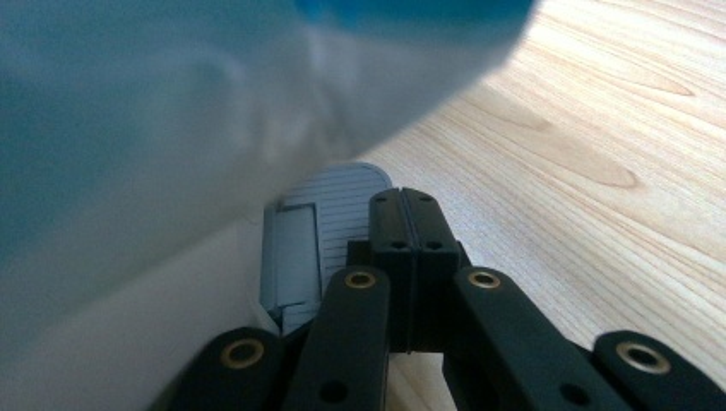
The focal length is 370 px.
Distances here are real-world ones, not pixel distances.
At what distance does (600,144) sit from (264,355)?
15.5 centimetres

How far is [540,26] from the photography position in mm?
214

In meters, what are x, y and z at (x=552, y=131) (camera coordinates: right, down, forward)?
(0.082, -0.032, 0.160)

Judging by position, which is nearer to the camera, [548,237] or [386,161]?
[548,237]

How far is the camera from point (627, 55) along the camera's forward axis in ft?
0.611

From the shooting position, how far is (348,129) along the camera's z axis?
0.169 meters

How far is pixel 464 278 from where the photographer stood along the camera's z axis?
0.231ft

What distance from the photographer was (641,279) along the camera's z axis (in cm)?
11.5

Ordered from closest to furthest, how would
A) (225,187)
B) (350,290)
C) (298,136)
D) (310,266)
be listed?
(350,290), (310,266), (225,187), (298,136)

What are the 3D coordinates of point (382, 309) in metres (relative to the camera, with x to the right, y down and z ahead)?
(0.003, 0.017, 0.062)

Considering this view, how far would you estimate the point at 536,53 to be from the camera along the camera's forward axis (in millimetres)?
197

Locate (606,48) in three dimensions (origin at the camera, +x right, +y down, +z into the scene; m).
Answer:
(0.127, -0.082, 0.192)

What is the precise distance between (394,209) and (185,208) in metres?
0.066

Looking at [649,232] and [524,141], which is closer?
[649,232]

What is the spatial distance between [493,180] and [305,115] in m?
0.081

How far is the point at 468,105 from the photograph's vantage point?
17.7cm

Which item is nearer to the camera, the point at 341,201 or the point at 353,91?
the point at 341,201

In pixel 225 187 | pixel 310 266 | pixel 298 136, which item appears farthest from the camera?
pixel 298 136

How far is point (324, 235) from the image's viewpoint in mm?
101

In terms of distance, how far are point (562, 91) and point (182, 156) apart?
0.547 ft

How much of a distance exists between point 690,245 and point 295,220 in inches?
4.99

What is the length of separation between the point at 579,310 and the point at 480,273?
0.061m

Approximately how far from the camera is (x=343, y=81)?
0.167 meters
